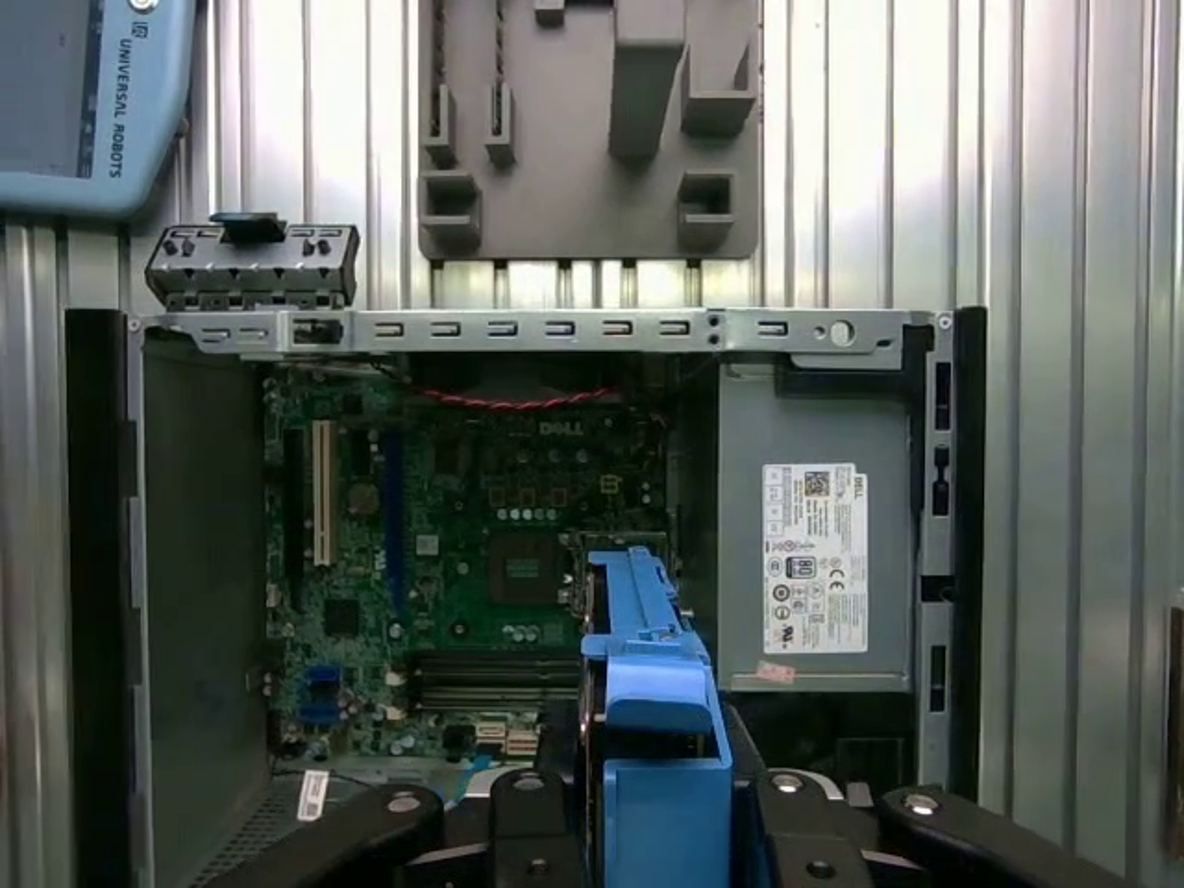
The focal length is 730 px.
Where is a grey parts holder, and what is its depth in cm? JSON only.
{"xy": [589, 130], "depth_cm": 44.3}
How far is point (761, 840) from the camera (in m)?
0.10
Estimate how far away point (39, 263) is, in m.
0.46
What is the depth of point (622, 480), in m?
0.43
